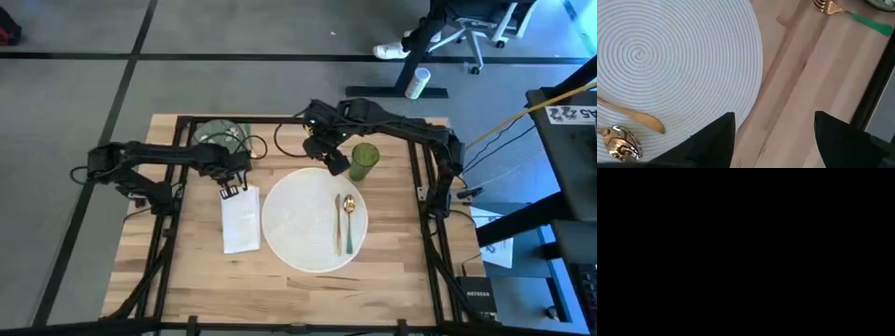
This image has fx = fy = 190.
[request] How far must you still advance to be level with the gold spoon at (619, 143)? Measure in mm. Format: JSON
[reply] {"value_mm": 122}
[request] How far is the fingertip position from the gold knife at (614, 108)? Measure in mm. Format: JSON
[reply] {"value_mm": 265}
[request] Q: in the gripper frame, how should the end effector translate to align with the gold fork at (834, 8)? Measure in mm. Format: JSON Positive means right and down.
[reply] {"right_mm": 134, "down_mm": -73}
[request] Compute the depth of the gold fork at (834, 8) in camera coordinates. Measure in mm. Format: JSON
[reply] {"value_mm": 354}
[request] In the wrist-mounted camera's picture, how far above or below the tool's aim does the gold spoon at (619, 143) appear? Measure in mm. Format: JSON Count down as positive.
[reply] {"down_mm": 102}
